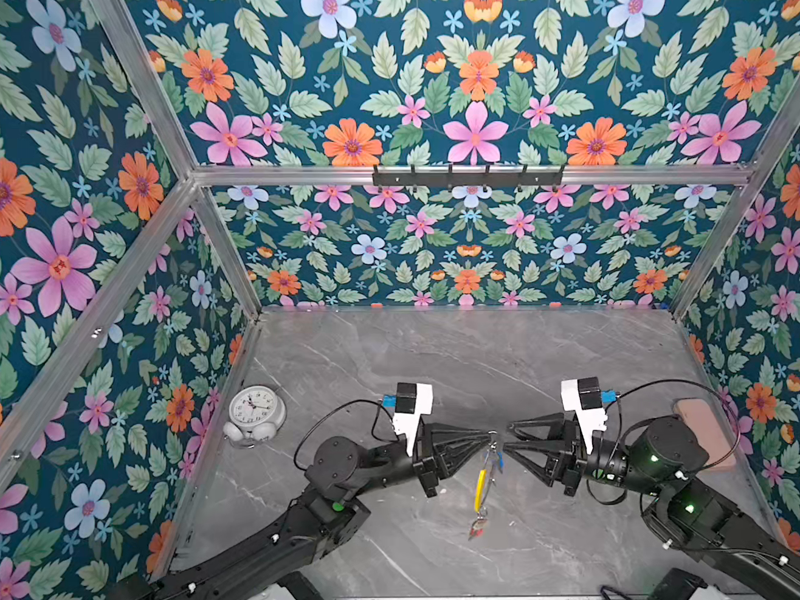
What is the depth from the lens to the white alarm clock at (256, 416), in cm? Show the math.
Opposite edges: (229, 407), (282, 426)
Physical size ~ 12.1 cm
Size in pixels = sqrt((282 - 229)**2 + (426 - 407)**2) = 56 px
Focal length ~ 450 px
Distance from the camera = focal length * physical size / size in pixels = 450 * 12.1 / 56 = 97.2 cm
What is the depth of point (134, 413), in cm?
81.5
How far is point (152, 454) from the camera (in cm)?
86.7
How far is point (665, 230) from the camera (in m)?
1.076
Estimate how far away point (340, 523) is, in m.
0.573
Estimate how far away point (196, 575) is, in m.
0.466
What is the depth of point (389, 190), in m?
0.999
